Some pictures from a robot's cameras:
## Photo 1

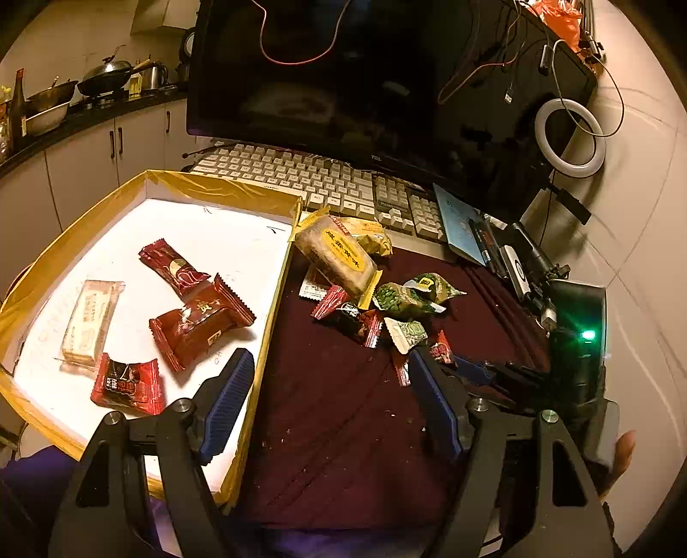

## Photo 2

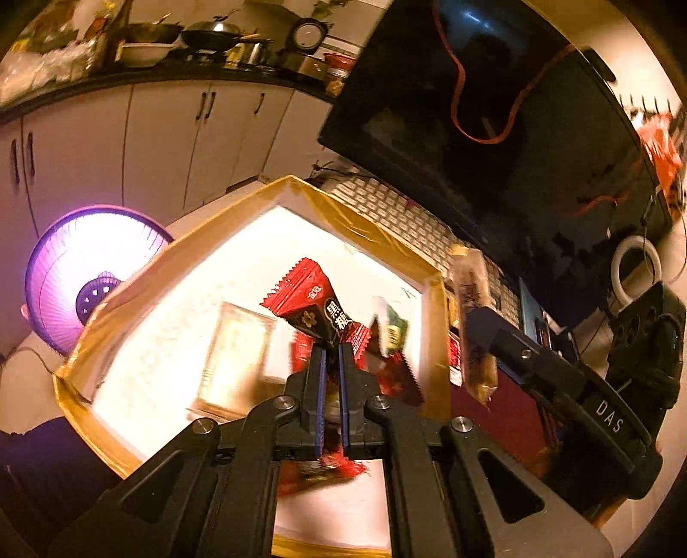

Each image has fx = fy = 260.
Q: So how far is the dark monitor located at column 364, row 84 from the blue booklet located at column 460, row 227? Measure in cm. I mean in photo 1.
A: 28.4 cm
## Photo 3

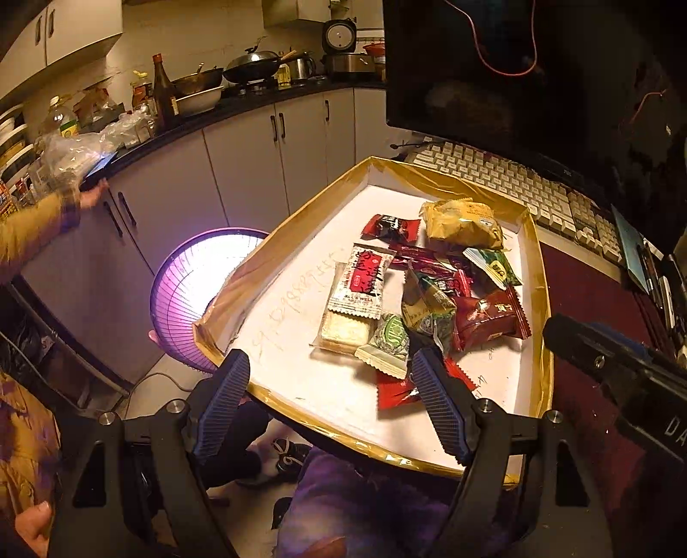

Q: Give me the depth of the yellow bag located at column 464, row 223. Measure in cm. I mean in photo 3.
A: 21.4 cm
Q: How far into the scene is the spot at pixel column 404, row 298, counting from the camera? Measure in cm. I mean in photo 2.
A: 31.4 cm
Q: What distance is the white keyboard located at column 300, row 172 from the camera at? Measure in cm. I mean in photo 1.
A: 38.9 cm
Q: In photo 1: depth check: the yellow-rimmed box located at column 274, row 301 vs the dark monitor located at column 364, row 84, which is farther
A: the dark monitor
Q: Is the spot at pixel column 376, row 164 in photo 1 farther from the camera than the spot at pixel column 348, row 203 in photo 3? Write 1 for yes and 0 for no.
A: 1
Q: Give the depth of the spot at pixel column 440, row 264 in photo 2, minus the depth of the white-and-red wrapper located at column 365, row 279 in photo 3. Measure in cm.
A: 17.1 cm
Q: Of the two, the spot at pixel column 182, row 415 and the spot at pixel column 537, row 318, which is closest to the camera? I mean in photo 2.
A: the spot at pixel column 182, row 415
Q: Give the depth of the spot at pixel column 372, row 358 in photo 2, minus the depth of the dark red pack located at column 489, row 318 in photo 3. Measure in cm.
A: 2.8 cm
